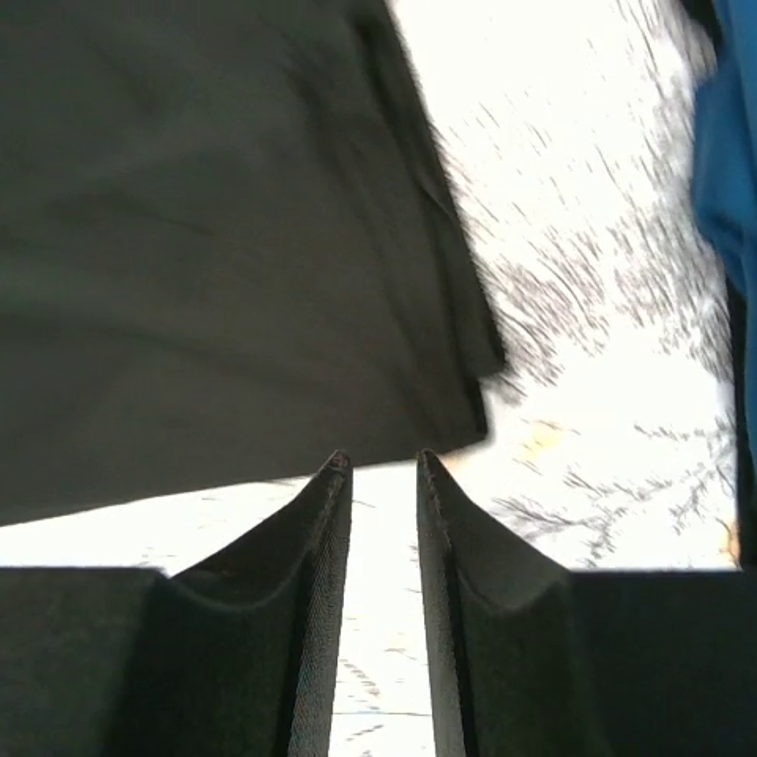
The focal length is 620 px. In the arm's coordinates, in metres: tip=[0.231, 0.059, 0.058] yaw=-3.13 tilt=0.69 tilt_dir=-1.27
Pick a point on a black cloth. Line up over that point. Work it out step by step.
Black cloth: pixel (178, 268)
Spot straight below the gripper: (417, 419)
Offset right in the image: about -0.077 m
Offset up in the image: about 0.045 m
Image right, in the arm's axes = (cos(yaw), sin(yaw)) = (cos(-3.13), sin(-3.13)) = (-1.000, -0.012)
Image up, in the arm's axes = (-sin(yaw), cos(yaw)) = (0.012, -1.000)
Move = offset right * image right + offset up * image up = -0.077 * (-1.000, -0.012) + 0.045 * (0.012, -1.000) = (0.078, -0.044) m
Goal = tip + move = (0.231, 0.059) + (0.078, -0.044) = (0.309, 0.015) m
Distance to move = sqrt(0.078^2 + (-0.044)^2) = 0.090 m
Lined up already (within 0.02 m)? 0.090 >= 0.02, so no
